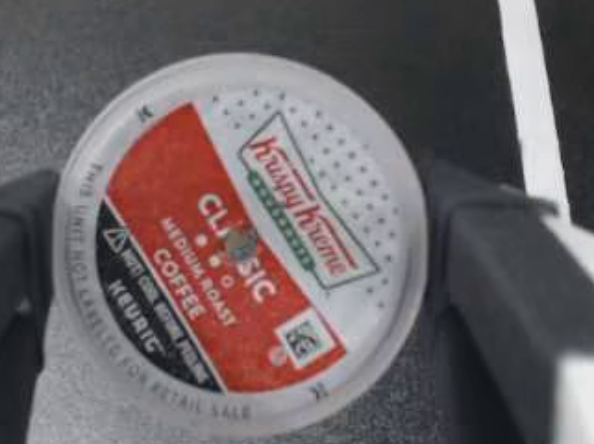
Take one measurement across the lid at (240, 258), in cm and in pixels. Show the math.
Actual size: about 3.8 cm
Edge pixels: (240, 54), (240, 435)
Size in pixels = 435 - 54 = 381 px
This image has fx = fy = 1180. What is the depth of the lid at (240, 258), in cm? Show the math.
Depth = focal length * actual size / size in pixels = 1180 * 3.8 / 381 = 11.8 cm
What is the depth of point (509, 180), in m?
0.285
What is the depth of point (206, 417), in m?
0.118
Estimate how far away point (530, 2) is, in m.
0.305
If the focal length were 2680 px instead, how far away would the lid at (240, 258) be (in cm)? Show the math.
Depth = focal length * actual size / size in pixels = 2680 * 3.8 / 381 = 26.7 cm
